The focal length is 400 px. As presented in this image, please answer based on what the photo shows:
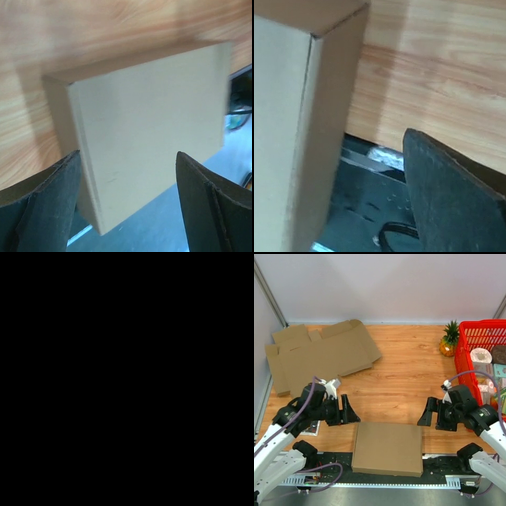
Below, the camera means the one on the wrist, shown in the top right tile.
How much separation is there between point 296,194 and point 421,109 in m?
0.089

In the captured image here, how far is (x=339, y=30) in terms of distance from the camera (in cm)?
19.3

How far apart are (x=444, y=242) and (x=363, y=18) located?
0.460 ft

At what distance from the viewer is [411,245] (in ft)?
0.991

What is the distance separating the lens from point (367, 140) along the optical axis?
0.276 meters

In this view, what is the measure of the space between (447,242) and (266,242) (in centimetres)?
17.6

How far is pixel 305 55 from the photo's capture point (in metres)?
0.179

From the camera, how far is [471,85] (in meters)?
0.227

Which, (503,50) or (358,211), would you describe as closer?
(503,50)

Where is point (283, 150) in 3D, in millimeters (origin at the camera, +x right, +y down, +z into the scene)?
(-53, 13, 213)

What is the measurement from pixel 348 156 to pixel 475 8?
13.2cm

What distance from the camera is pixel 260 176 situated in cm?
23.0

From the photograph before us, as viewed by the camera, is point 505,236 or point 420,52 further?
point 420,52

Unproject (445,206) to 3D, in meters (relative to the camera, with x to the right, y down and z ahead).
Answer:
(0.016, 0.021, 0.114)

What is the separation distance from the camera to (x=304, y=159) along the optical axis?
0.712 feet

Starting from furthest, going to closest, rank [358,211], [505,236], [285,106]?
[358,211], [285,106], [505,236]

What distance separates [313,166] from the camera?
23.5cm

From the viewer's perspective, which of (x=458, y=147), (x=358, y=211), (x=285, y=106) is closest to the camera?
(x=285, y=106)

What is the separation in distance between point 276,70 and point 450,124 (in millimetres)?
108

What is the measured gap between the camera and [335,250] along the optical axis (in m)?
0.340

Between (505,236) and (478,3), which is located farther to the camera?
(478,3)

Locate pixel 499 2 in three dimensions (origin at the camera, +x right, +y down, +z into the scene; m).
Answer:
(0.055, -0.059, 0.199)
